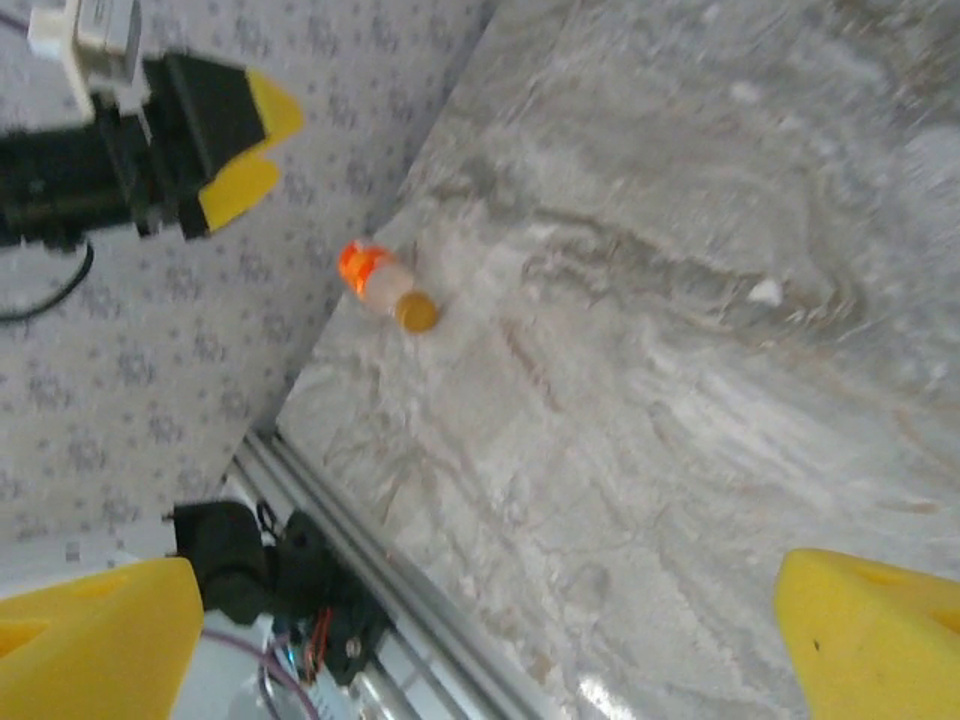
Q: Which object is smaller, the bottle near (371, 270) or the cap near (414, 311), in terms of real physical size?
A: the cap
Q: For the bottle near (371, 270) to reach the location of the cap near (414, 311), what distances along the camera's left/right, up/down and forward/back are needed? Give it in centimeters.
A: 5.0 cm to the right, 4.5 cm down, 3.9 cm back
